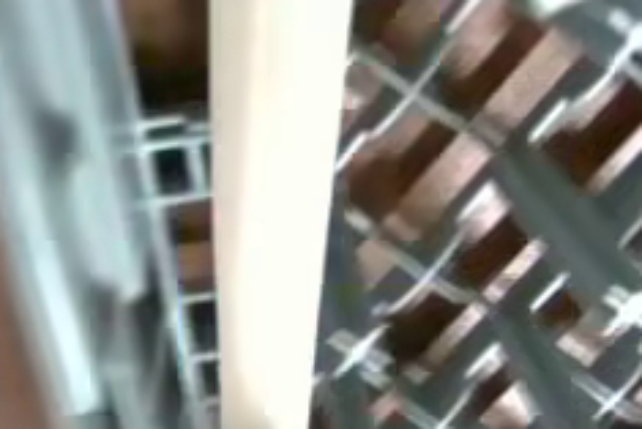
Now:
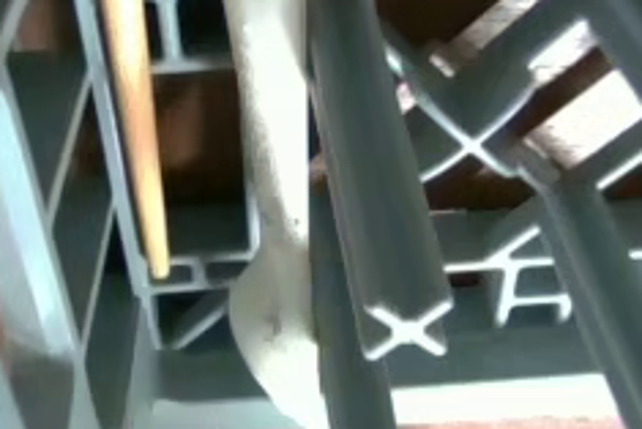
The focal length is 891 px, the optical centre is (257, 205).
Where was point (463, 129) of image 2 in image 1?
[431, 418]
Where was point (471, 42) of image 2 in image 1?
[433, 355]
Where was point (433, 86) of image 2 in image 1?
[409, 390]
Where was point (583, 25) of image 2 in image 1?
[497, 347]
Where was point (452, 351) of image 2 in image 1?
out of view
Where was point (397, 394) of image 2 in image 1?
out of view
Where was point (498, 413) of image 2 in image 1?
out of view
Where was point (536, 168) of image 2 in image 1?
out of view
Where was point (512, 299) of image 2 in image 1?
out of view
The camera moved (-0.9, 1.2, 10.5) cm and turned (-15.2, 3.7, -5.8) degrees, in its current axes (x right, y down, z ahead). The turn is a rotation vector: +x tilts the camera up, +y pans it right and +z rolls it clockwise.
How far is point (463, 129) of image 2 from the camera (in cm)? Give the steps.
Same point in image 1: (431, 418)
Lens distortion: small
With the camera's turn undone = (431, 418) rotated by (15.2, -3.7, 5.8) degrees = (358, 190)
Parallax in x = 358 - 463 = -105 px
Pixels from centre = 358 - 257 = 101 px
Depth = (focal length * move right - pixels from centre * move ahead) / parallax = (891 * (-0.9) - 101 * 10.5) / (-105) = (-801.9 - 1060.5) / (-105) = -1862.4 / (-105) = 17.7 cm
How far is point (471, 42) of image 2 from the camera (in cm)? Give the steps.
Same point in image 1: (433, 355)
Lens distortion: small
With the camera's turn undone = (433, 355) rotated by (15.2, -3.7, 5.8) degrees = (368, 131)
Parallax in x = 368 - 471 = -103 px
Pixels from centre = 368 - 257 = 111 px
Depth = (focal length * move right - pixels from centre * move ahead) / parallax = (891 * (-0.9) - 111 * 10.5) / (-103) = (-801.9 - 1165.5) / (-103) = -1967.4 / (-103) = 19.1 cm
